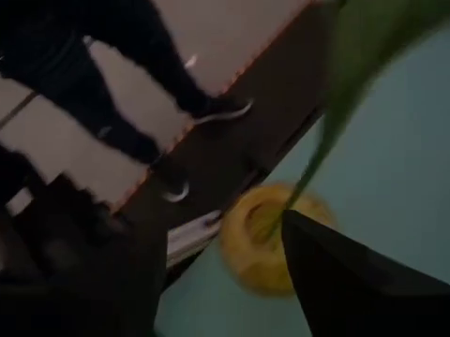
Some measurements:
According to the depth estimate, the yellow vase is 0.18 metres from the camera.
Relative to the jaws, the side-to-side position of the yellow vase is 0.02 metres right.
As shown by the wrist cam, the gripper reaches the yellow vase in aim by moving down.
